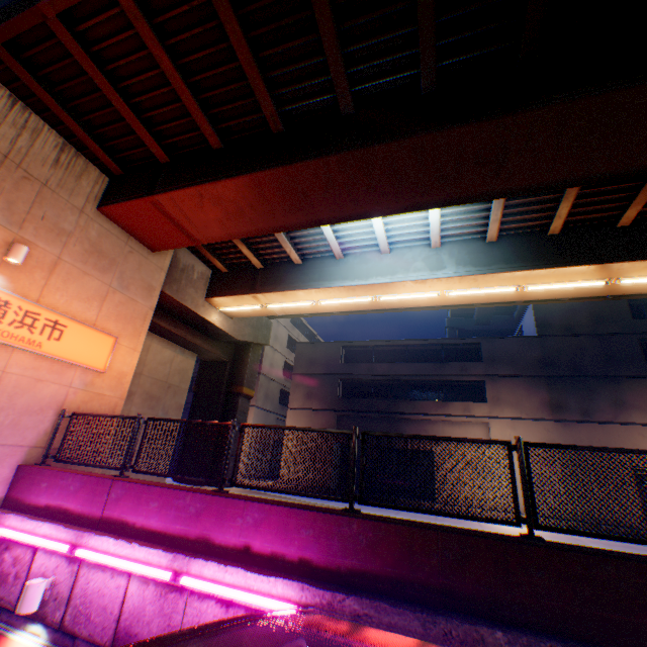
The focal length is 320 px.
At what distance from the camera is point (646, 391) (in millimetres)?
20625

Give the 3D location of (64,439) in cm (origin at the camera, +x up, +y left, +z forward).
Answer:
(-287, 643, 802)

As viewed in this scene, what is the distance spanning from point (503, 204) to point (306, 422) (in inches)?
865

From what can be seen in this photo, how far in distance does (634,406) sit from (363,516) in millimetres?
24888

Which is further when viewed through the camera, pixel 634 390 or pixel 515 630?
pixel 634 390

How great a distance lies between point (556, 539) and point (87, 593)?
502 inches

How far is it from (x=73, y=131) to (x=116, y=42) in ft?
11.2

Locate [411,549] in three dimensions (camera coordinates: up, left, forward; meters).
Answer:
(-3.07, -1.20, 4.39)

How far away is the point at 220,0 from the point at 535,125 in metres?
6.17

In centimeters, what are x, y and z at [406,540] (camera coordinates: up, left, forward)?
(-298, -115, 445)

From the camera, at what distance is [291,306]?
14109 mm

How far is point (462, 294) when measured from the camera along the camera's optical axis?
1181 cm

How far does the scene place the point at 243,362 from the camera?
1788 cm

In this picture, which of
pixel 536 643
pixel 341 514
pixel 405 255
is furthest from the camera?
pixel 405 255

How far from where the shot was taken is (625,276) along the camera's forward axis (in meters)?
9.91

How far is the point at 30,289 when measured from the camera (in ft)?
25.3

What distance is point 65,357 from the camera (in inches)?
325

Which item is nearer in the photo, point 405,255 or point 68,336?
point 68,336

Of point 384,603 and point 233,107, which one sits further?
point 233,107

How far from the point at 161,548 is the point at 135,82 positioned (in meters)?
9.71

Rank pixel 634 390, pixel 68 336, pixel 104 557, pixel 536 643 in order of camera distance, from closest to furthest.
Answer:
pixel 536 643 < pixel 104 557 < pixel 68 336 < pixel 634 390

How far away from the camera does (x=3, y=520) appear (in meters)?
6.58

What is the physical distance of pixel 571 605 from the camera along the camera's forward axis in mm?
3707
